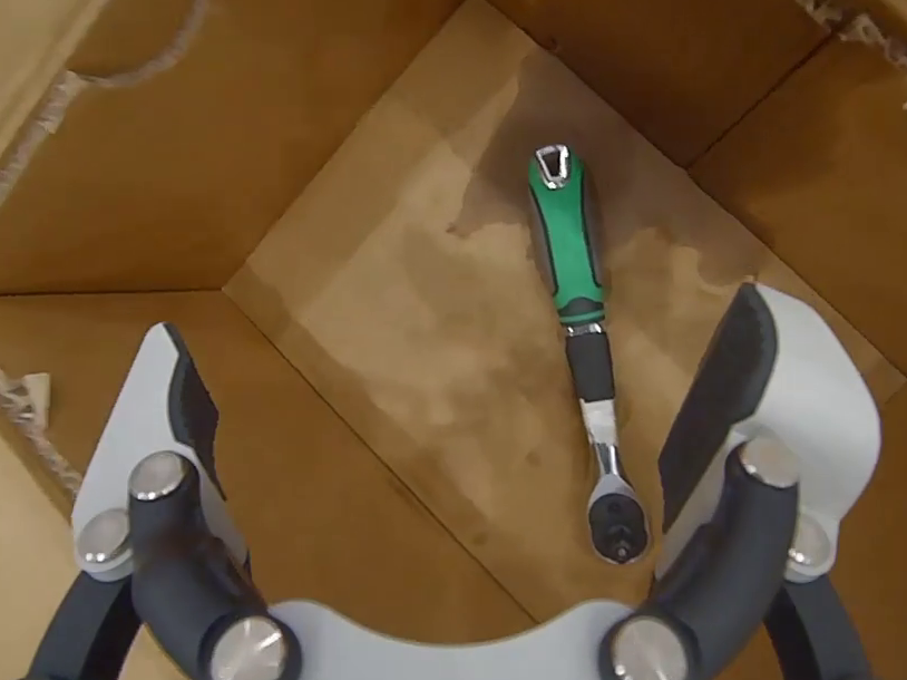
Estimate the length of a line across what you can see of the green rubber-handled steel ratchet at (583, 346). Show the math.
Physical size ≈ 19.7 cm
Endpoints: (551, 145), (618, 563)
Size in the image = √((618 - 551)² + (563 - 145)²) = 423 px
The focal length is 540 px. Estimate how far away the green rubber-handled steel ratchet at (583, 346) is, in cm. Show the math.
Distance = focal length · physical size / size in the image = 540 · 19.7 / 423 = 25.1 cm
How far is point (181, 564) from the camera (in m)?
0.071
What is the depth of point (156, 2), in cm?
15.4
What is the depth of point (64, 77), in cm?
14.9
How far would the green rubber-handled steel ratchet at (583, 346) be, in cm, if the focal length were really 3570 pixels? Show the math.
Distance = focal length · physical size / size in the image = 3570 · 19.7 / 423 = 166.3 cm
